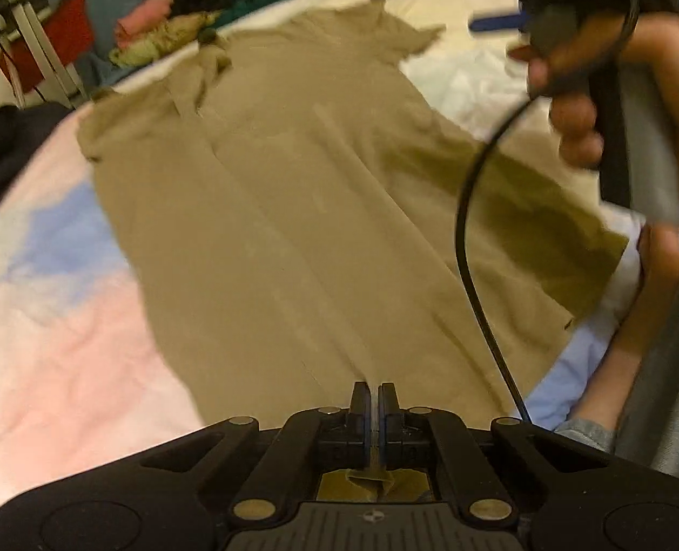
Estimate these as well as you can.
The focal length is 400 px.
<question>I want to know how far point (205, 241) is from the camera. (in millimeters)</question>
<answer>317 mm</answer>
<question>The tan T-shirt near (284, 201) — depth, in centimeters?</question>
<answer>32.8 cm</answer>
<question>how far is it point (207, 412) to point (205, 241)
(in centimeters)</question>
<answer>14.0 cm</answer>
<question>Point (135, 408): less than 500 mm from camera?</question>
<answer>Yep</answer>
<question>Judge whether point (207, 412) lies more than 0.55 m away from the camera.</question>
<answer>Nope</answer>
